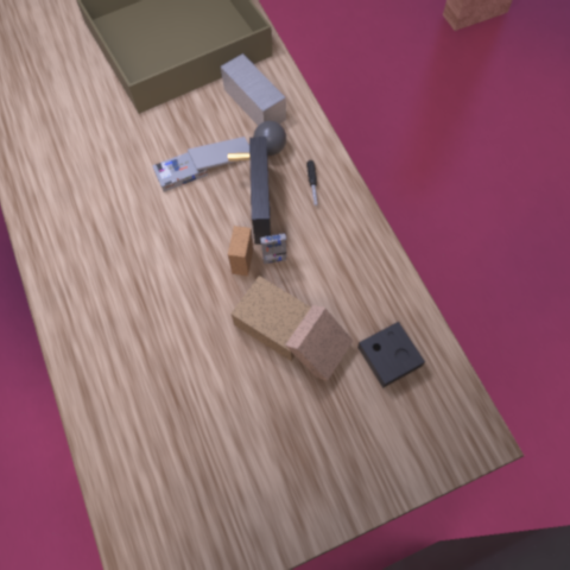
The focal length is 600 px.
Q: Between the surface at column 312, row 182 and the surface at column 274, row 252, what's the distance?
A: 15 cm.
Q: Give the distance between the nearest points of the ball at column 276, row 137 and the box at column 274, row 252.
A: 18 cm.
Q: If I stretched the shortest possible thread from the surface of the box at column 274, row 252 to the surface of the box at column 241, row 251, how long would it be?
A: 2 cm.
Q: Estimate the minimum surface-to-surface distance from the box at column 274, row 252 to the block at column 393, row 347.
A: 18 cm.
